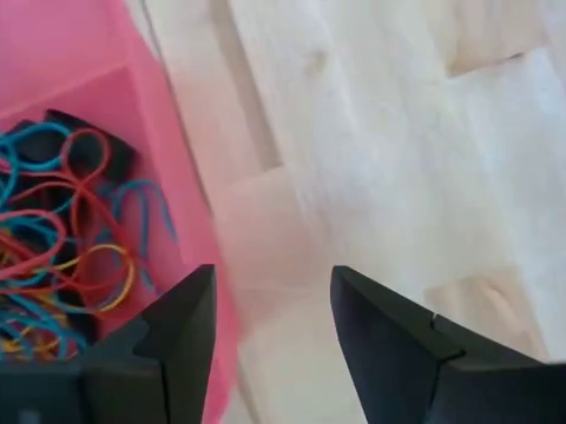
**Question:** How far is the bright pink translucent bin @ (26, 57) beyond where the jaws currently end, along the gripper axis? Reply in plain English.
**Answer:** 13.0 cm from the fingertips.

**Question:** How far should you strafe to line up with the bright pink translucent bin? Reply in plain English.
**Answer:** My estimate is 12.9 cm to the left.

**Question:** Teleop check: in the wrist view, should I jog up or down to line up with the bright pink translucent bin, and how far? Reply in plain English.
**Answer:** A correction of 6.6 cm up.

